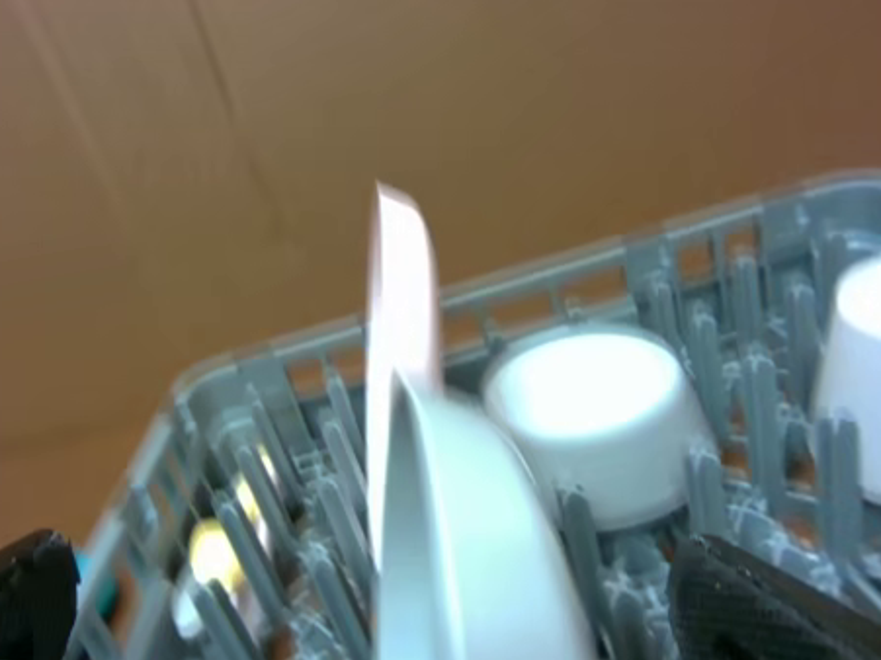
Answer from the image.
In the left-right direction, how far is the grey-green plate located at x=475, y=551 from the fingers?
Right 1.5 cm.

